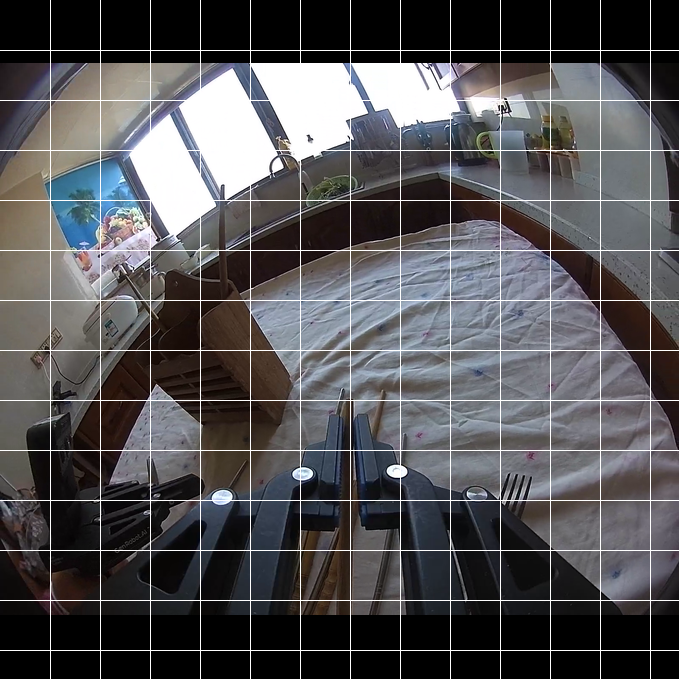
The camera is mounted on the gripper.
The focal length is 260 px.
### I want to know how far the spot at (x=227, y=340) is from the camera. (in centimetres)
21.8

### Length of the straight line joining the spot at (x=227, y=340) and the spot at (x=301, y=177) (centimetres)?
151.5

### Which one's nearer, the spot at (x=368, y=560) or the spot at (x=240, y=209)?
spot at (x=368, y=560)

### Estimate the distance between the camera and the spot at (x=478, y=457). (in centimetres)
16.8

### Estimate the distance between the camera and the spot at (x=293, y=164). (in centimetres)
132.3

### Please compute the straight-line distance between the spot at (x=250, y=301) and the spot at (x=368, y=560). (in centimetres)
54.1

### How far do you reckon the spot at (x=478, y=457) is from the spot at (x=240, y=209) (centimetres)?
194.5

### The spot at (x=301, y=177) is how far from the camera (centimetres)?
130.0

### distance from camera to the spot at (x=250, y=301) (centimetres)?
55.4

